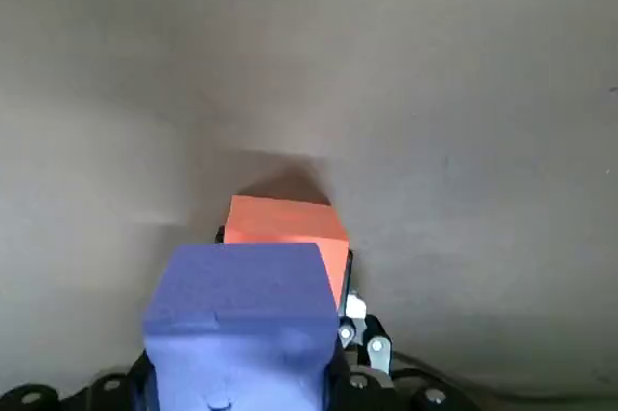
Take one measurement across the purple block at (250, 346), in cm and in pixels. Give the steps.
True size ≈ 5.3 cm
Edge pixels: (146, 346), (334, 346)
Apparent size = 334 - 146 = 188 px
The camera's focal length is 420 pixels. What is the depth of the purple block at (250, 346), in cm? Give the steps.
Depth = focal length * true size / apparent size = 420 * 5.3 / 188 = 11.8 cm
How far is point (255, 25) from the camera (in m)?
0.236
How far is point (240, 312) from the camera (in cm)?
12.0
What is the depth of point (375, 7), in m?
0.233
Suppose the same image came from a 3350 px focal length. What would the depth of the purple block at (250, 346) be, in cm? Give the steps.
Depth = focal length * true size / apparent size = 3350 * 5.3 / 188 = 94.4 cm
